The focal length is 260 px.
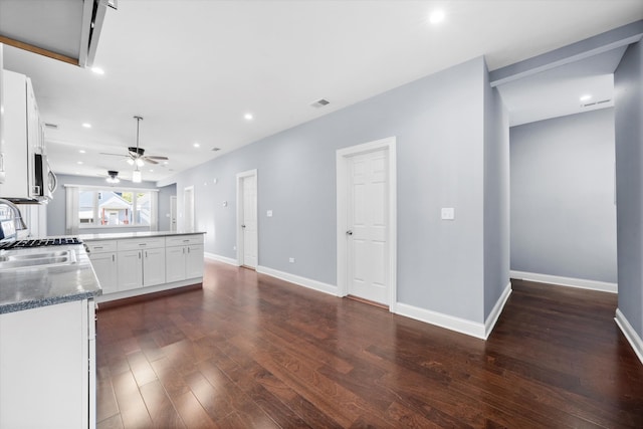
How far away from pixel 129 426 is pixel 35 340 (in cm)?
90

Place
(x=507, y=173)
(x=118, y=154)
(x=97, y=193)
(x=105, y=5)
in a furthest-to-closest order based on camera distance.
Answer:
1. (x=97, y=193)
2. (x=118, y=154)
3. (x=507, y=173)
4. (x=105, y=5)

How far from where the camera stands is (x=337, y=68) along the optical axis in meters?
2.75

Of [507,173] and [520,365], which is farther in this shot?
[507,173]

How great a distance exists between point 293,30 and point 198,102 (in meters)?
2.06

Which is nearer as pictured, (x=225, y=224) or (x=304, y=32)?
(x=304, y=32)

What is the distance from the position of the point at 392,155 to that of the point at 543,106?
2554mm

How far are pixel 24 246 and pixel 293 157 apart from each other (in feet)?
11.0

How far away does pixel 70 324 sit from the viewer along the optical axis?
3.35 ft

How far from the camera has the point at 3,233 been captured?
8.13 ft

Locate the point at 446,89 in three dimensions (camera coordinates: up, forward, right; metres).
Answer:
(1.31, 2.72, 1.31)

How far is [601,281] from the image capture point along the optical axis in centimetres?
386

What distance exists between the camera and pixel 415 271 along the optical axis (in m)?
2.96

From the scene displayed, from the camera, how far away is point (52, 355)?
99 centimetres

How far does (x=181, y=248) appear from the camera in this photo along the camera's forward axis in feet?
13.9

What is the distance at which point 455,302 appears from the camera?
8.73ft

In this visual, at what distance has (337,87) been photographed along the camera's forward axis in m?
3.17

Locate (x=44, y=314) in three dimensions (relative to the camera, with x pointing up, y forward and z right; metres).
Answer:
(-0.38, 0.98, -1.04)

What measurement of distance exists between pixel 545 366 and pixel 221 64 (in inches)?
156

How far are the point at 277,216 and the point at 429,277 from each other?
9.55ft

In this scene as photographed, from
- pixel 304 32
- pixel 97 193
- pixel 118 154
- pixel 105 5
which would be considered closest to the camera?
pixel 105 5

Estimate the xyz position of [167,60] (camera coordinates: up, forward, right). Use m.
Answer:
(1.54, 2.60, -1.54)
